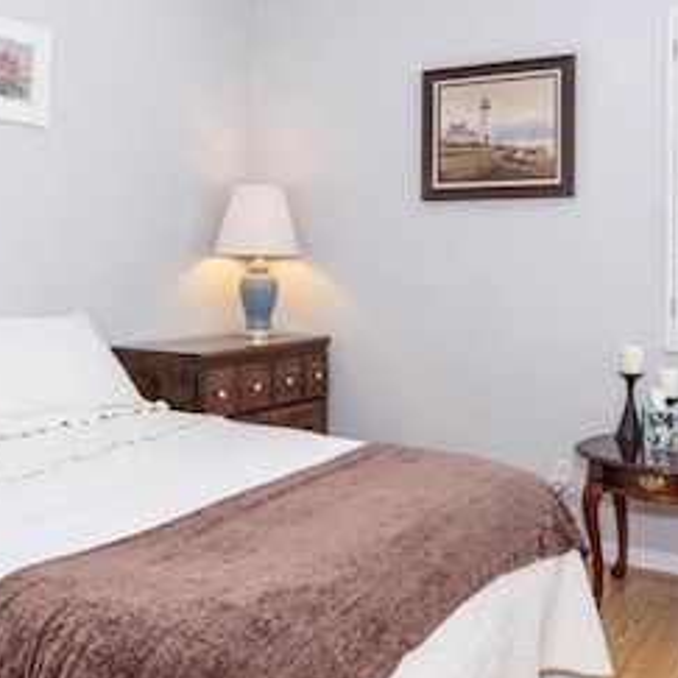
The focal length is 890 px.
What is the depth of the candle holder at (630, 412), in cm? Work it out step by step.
Edge pixels: (629, 373), (629, 462)
True size ≈ 31.4 cm
Apparent size = 462 - 373 = 89 px
Depth = focal length * true size / apparent size = 890 * 31.4 / 89 = 314.0 cm
